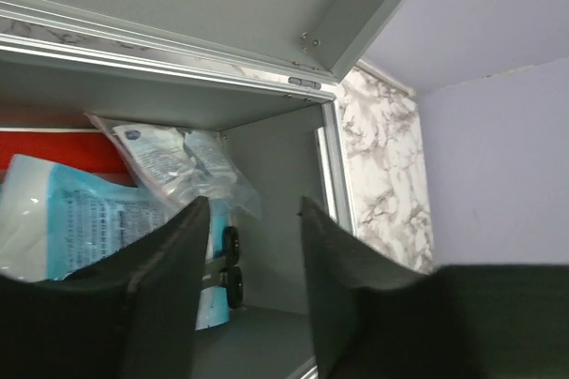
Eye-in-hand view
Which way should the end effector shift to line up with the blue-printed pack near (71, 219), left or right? Left.
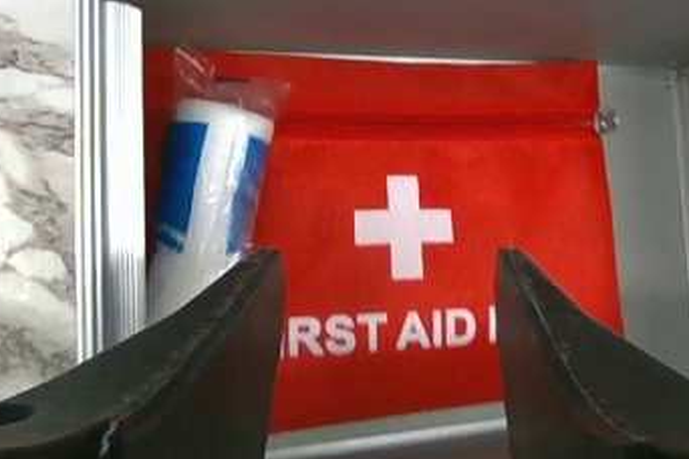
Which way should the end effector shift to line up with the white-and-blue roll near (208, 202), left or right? Left.
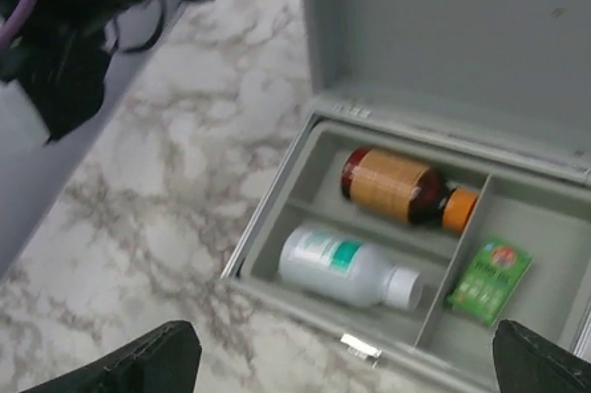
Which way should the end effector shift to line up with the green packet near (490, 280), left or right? Right.
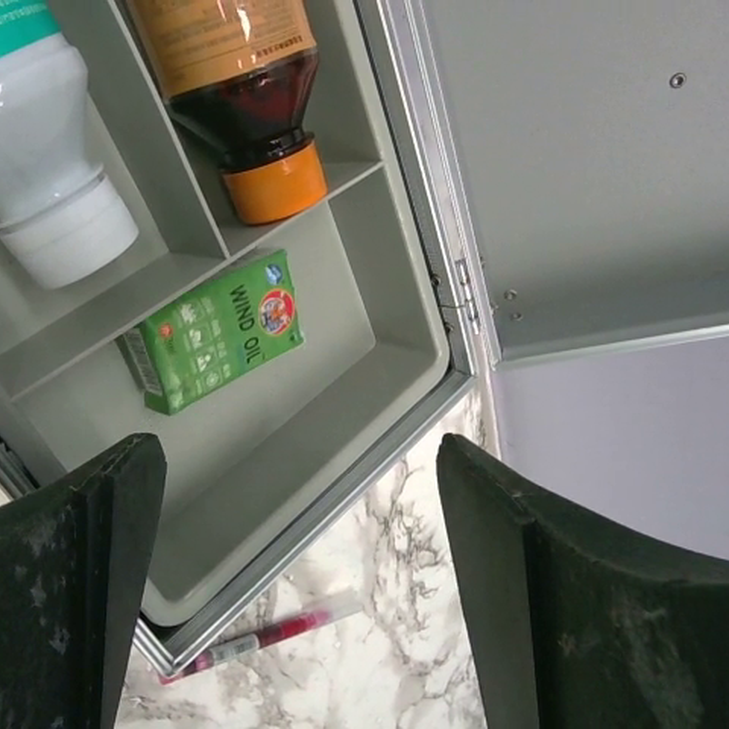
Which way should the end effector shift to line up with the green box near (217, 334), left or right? Left.
